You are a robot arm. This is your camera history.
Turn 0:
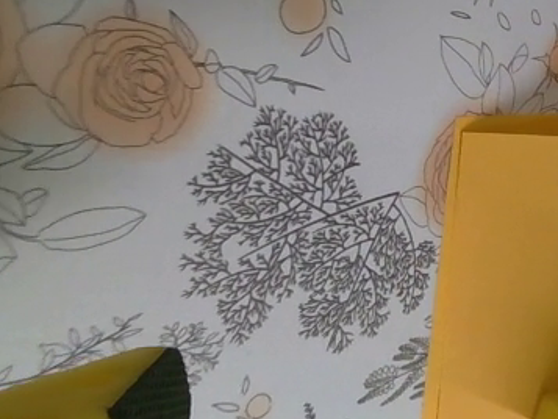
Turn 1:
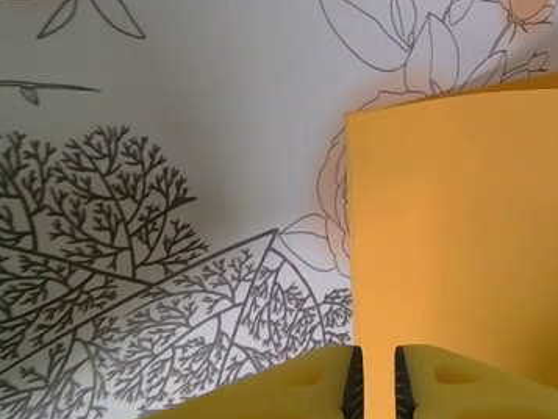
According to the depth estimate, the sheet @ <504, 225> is 13.1 cm from the camera.
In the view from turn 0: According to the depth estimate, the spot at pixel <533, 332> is 19.7 cm from the camera.
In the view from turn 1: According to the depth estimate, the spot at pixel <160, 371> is 11.2 cm from the camera.
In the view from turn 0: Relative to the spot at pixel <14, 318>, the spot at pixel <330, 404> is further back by 5.1 cm.
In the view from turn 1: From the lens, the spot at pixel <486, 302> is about 13.6 cm away.
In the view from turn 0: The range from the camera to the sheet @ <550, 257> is 18.7 cm.
